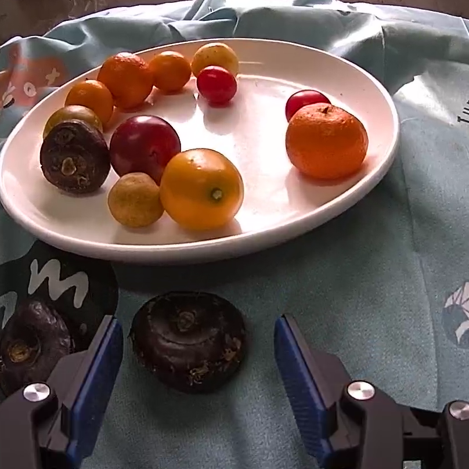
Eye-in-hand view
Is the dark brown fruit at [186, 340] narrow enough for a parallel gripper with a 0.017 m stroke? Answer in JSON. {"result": false}
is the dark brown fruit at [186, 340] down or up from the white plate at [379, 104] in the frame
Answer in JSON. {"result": "down"}
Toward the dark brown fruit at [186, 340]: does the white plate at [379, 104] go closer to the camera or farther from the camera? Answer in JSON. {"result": "closer"}
